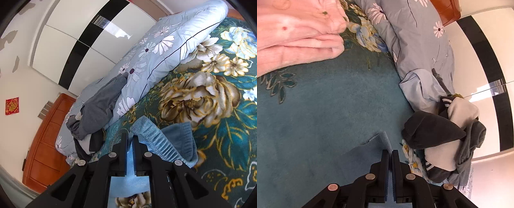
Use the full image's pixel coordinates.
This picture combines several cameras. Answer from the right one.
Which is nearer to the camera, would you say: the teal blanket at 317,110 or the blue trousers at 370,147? teal blanket
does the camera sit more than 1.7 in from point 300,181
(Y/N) Y
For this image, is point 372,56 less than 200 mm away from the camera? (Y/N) N
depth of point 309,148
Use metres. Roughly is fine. 0.14
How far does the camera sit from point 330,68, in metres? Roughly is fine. 0.22
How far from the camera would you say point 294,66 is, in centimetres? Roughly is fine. 16
